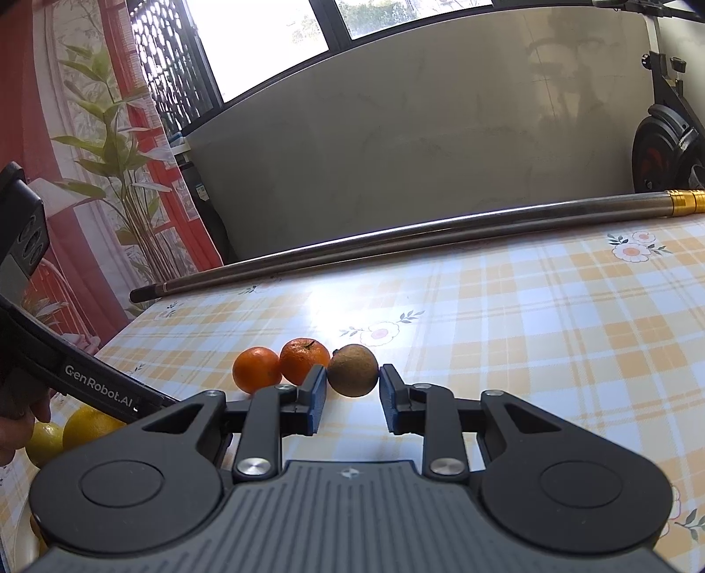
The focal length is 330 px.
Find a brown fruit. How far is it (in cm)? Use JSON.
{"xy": [353, 369], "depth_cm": 14.1}
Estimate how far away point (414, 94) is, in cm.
109.2
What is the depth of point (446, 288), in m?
0.274
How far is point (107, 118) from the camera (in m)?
0.688
